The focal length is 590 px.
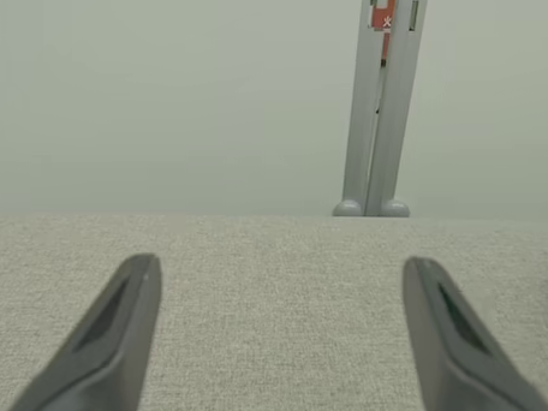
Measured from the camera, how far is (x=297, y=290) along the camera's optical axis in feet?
1.17

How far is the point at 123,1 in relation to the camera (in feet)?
2.21

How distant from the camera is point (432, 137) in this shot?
30.39 inches

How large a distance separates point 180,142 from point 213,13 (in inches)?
6.30

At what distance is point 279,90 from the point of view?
73.0cm

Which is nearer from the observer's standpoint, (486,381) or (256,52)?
(486,381)

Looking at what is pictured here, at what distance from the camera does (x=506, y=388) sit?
2.88 inches

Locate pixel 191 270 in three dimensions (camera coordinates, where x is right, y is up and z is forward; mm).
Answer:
(-53, -42, 376)

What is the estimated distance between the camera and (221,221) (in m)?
0.44

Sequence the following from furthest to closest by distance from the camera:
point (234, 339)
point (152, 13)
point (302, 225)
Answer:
point (152, 13) → point (302, 225) → point (234, 339)

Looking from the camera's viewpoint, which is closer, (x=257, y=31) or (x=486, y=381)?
(x=486, y=381)

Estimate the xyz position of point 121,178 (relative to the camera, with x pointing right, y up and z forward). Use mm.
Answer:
(-197, 35, 760)

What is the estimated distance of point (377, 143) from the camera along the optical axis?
30.35 inches

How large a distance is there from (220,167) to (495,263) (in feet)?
1.43

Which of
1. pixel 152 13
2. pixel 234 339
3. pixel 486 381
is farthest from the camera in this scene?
pixel 152 13

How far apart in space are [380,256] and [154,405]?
198 mm

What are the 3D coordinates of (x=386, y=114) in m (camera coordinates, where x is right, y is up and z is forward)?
(0.142, 0.115, 0.756)

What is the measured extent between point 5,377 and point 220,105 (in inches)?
19.71

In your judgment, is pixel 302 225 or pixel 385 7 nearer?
pixel 302 225

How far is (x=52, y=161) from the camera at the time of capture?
742 millimetres

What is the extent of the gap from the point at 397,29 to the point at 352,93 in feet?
0.29

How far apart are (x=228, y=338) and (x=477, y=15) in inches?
22.09

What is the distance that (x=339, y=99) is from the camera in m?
0.74
